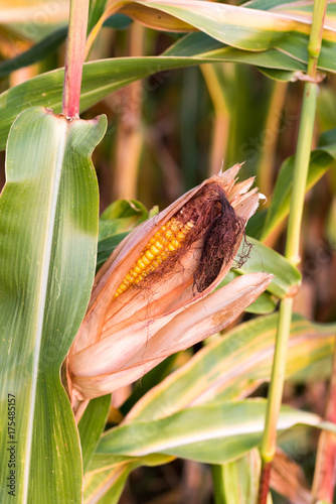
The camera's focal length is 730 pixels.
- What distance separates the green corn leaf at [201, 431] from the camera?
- ~0.583 m
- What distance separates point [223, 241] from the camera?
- ~0.454 m
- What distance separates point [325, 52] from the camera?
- ~0.511 m
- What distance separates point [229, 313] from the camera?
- ~0.462 m
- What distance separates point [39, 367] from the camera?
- ~0.433 m
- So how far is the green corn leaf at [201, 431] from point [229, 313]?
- ~0.161 m
